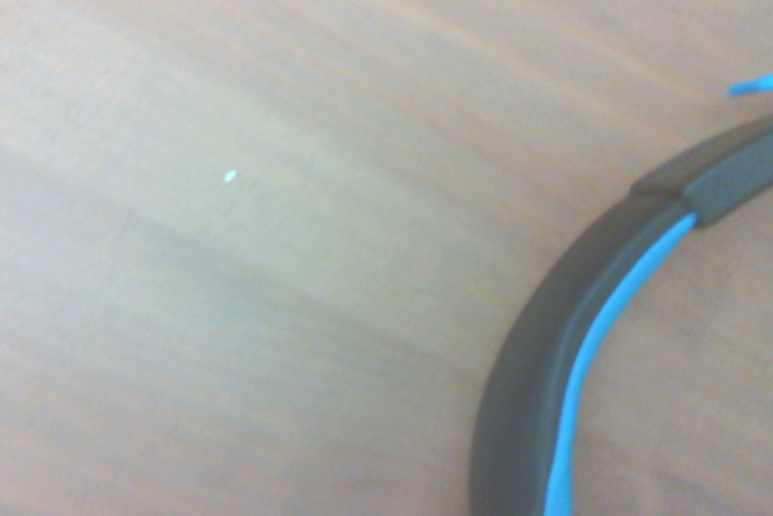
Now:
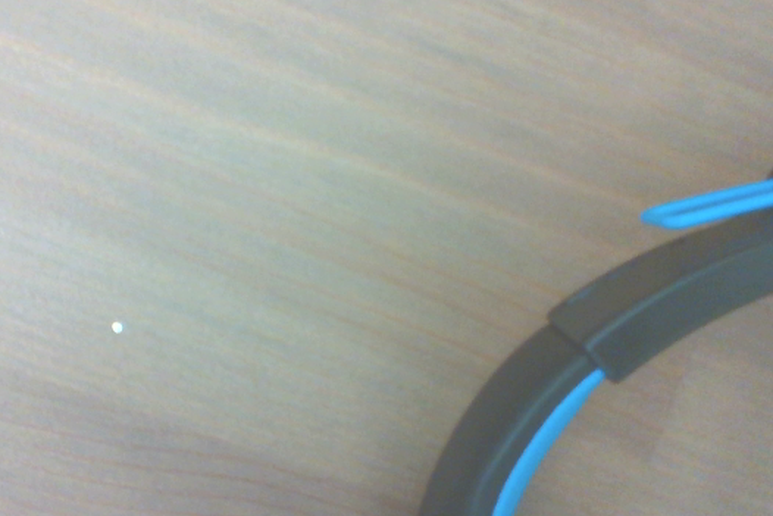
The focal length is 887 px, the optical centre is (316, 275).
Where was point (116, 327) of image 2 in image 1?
[228, 174]
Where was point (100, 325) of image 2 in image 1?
[213, 172]
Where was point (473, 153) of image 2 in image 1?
[570, 42]
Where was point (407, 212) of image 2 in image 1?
[505, 91]
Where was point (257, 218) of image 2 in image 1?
[367, 81]
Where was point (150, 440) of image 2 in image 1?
[248, 285]
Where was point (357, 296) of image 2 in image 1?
[452, 167]
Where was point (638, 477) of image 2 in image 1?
[685, 363]
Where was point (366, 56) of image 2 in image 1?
out of view
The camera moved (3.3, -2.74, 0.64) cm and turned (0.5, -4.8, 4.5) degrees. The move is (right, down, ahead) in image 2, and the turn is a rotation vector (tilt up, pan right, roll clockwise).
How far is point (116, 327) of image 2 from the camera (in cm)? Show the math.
In image 1: (228, 174)
Lens distortion: small
With the camera's turn undone = (228, 174) rotated by (-0.5, 4.8, -4.5) degrees = (295, 187)
Disparity in x = 295 − 116 = 179 px
Pixels from centre = 295 − 316 = -21 px
Depth = (focal length × move right − pixels from centre × move ahead) / disparity = (887 × 3.3 − (-21) × 0.64) / 179 = (2927.1 − (-13.44)) / 179 = 2940.54 / 179 = 16.4 cm
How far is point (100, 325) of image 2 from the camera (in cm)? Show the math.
In image 1: (213, 172)
Lens distortion: small
With the camera's turn undone = (213, 172) rotated by (-0.5, 4.8, -4.5) degrees = (280, 186)
Disparity in x = 280 − 100 = 180 px
Pixels from centre = 280 − 316 = -36 px
Depth = (focal length × move right − pixels from centre × move ahead) / disparity = (887 × 3.3 − (-36) × 0.64) / 180 = (2927.1 − (-23.04)) / 180 = 2950.14 / 180 = 16.4 cm
